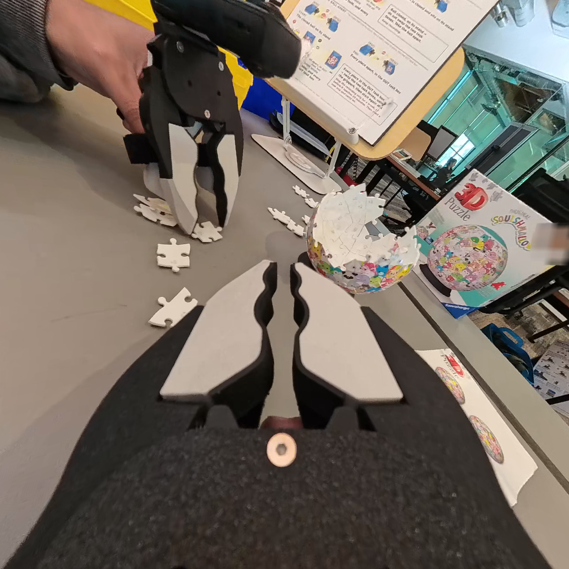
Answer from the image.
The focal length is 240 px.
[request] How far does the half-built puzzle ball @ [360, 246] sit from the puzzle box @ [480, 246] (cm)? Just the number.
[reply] 24.5
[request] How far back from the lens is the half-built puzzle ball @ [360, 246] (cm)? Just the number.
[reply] 33.9
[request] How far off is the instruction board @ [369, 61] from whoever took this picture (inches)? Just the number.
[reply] 16.9
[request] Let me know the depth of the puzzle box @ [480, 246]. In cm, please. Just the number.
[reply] 41.5
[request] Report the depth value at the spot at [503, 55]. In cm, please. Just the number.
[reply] 382.2
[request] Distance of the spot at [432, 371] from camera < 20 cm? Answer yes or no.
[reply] yes
